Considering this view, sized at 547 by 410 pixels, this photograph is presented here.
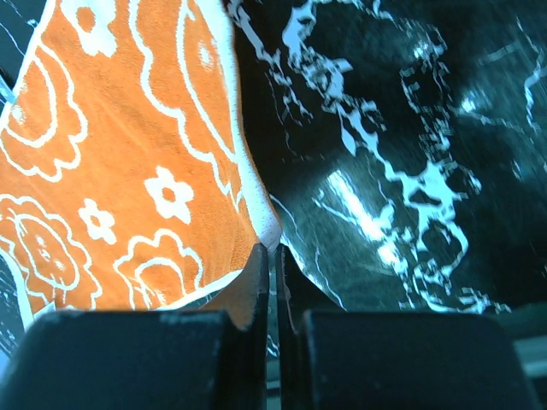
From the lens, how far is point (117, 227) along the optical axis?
32.1 centimetres

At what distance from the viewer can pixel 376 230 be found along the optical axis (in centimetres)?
21.5

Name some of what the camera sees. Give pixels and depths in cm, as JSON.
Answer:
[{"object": "orange towel", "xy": [128, 171], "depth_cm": 27.8}]

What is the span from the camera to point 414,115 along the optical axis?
0.579ft

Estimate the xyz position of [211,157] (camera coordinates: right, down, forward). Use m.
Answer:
(-0.046, -0.036, 0.236)

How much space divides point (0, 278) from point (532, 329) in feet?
2.16

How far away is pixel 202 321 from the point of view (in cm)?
3.9

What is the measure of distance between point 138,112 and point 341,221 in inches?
6.58

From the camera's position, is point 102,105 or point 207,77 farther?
point 102,105

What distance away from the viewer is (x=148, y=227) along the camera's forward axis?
0.30 metres

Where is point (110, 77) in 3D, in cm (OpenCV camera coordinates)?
(-12.1, -9.6, 24.2)

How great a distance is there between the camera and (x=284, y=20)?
0.18 meters

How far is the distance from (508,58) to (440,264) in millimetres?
118

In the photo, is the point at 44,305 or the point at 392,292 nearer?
the point at 392,292

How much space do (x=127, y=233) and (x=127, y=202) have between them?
0.04 m

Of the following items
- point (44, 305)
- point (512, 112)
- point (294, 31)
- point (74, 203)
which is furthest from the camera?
point (44, 305)

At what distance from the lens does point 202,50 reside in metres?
0.20

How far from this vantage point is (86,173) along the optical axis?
303mm
